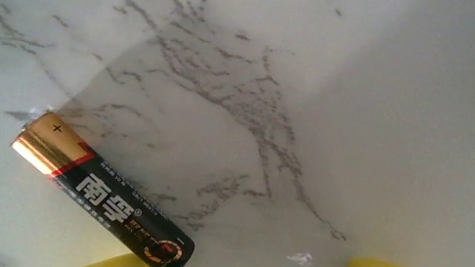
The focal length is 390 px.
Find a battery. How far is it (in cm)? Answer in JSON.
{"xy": [47, 142], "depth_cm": 7.6}
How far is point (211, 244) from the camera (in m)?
0.091
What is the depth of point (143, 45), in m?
0.078
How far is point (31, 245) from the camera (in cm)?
9.2
